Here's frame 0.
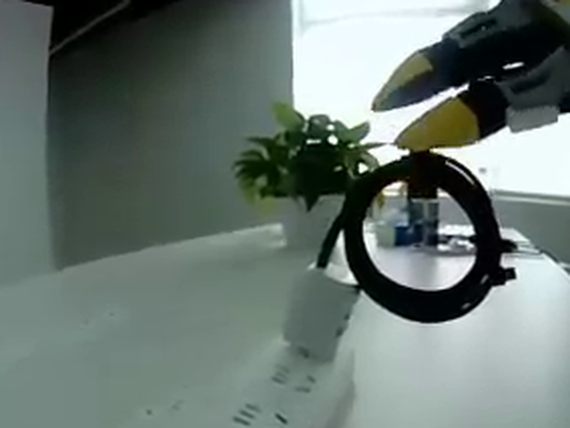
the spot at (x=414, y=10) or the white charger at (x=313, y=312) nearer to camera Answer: The white charger at (x=313, y=312).
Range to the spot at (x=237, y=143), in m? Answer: Approximately 3.04 metres.
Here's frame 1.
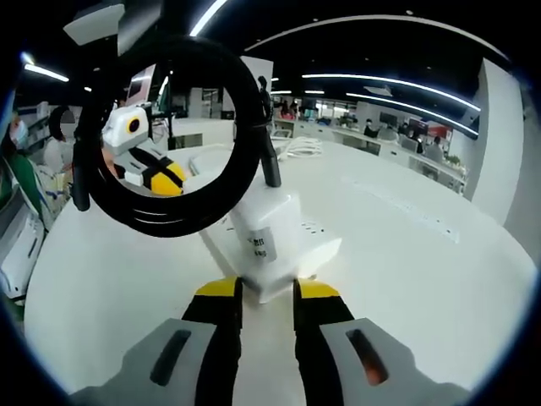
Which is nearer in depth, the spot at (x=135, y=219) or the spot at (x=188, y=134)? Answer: The spot at (x=135, y=219).
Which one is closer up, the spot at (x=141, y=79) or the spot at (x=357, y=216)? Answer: The spot at (x=357, y=216).
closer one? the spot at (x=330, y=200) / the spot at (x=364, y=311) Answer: The spot at (x=364, y=311).
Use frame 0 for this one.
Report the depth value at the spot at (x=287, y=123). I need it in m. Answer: Approximately 1.14 metres.
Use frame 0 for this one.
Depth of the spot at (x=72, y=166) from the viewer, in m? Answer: Approximately 3.68 metres.
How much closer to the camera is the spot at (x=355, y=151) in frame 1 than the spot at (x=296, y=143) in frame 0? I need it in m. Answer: 0.34 metres.
